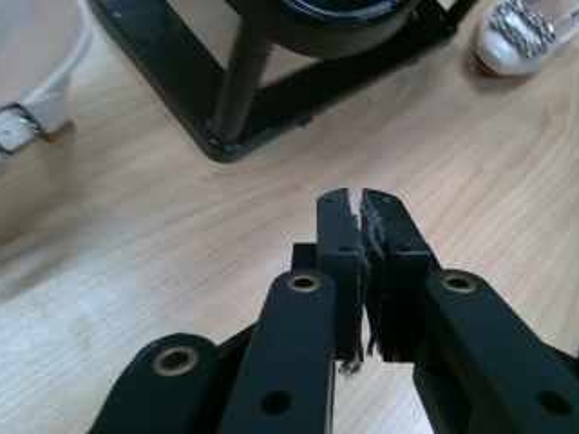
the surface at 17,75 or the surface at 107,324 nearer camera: The surface at 17,75.
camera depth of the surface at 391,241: 0.08 meters.
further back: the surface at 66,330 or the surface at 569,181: The surface at 569,181.
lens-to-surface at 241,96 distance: 0.18 meters.
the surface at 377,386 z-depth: 0.20 meters.
